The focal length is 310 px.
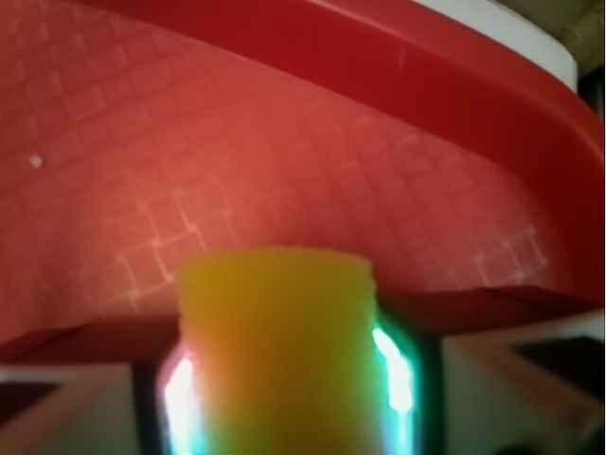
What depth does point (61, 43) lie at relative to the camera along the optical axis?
0.220 feet

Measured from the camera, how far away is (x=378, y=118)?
0.246ft

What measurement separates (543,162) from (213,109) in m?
0.08

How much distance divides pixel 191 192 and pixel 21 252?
39mm

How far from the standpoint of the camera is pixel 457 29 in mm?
59

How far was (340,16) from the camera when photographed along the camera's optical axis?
60 mm

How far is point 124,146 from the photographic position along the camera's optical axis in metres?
0.07

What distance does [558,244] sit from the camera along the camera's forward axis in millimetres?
73

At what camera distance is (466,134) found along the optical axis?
0.07m

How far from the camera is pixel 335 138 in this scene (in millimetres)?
74

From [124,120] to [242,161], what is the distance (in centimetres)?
2.8

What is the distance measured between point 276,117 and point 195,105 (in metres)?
0.02

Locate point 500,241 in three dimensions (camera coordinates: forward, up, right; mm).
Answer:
(76, -2, 54)

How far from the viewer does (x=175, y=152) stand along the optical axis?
2.72 inches

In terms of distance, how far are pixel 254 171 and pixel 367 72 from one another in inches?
1.32

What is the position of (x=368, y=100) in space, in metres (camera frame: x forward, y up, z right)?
(0.074, 0.031, 0.019)

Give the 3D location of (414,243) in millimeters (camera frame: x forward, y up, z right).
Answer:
(74, -3, 30)

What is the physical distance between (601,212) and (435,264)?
0.125ft
